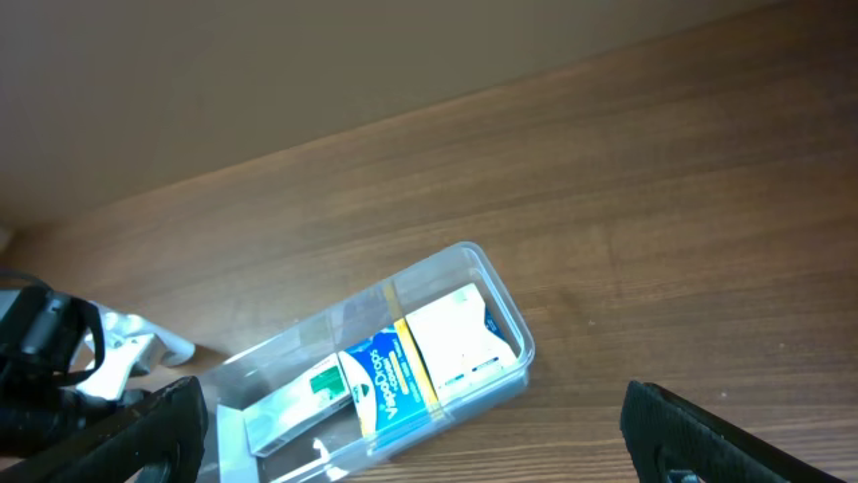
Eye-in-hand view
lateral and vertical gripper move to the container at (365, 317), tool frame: Left 0.065 m, down 0.191 m.
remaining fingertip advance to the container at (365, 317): 0.308 m.
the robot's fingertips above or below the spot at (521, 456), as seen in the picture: Above.
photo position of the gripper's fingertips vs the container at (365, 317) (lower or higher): Lower.
